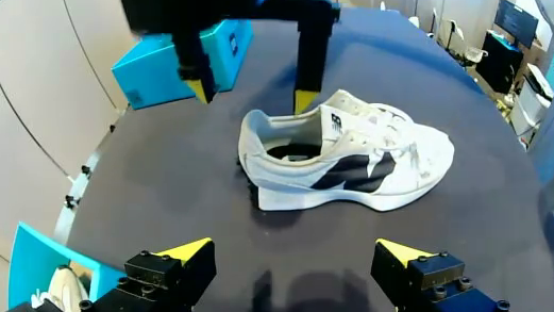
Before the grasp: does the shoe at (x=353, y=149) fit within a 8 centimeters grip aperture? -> Nope.
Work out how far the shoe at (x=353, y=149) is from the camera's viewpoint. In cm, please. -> 21.9 centimeters.
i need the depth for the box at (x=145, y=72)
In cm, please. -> 40.5 centimeters.
